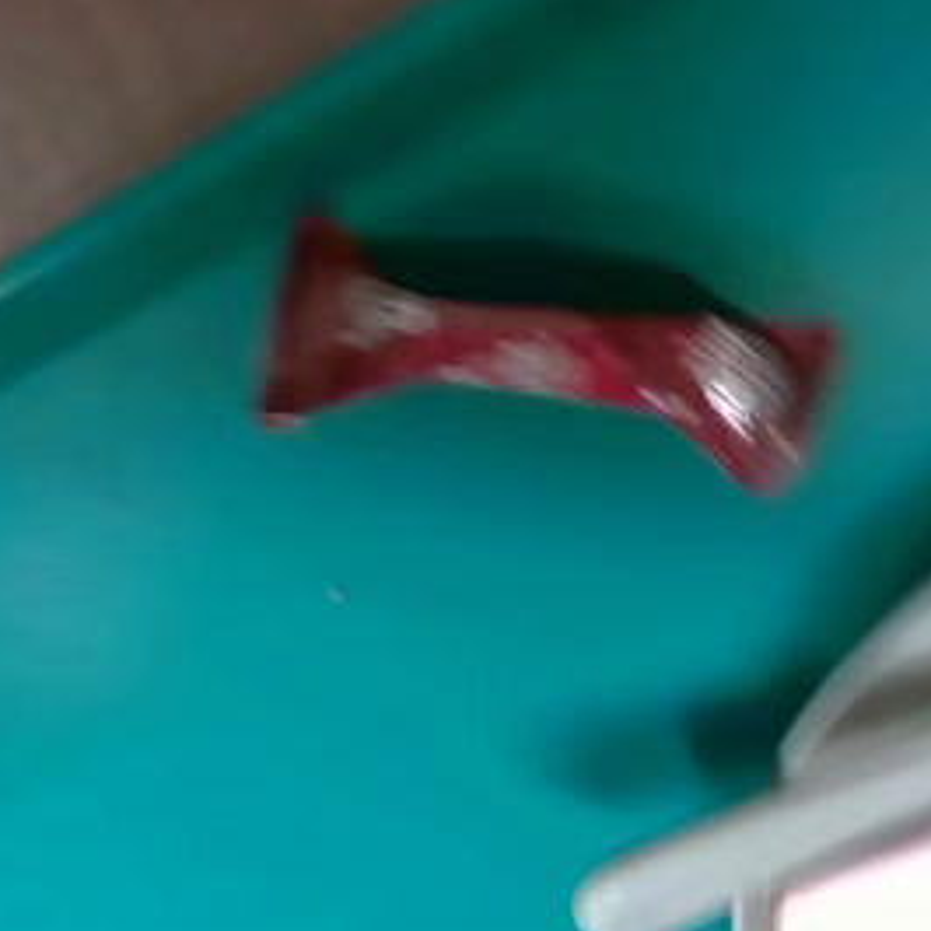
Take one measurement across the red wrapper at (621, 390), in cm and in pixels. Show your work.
Physical size ~ 8.2 cm
Opposite edges: (277, 318), (808, 430)
Size in the image = sqrt((808 - 277)**2 + (430 - 318)**2) = 543 px
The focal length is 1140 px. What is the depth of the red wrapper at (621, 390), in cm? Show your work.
Depth = focal length * physical size / size in the image = 1140 * 8.2 / 543 = 17.2 cm
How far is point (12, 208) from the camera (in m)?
0.183
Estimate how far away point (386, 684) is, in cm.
21.7
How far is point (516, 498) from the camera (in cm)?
19.5
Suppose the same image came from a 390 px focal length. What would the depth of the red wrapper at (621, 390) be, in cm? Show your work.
Depth = focal length * physical size / size in the image = 390 * 8.2 / 543 = 5.9 cm
